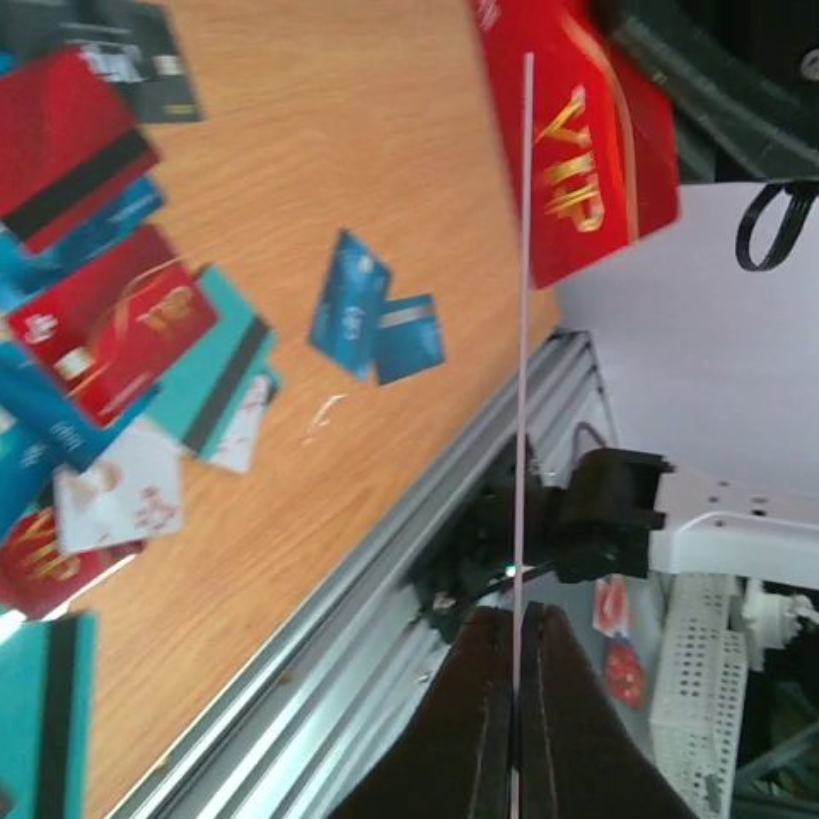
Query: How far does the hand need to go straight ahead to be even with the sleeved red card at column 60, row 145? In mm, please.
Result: 213 mm
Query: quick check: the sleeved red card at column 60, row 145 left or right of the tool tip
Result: left
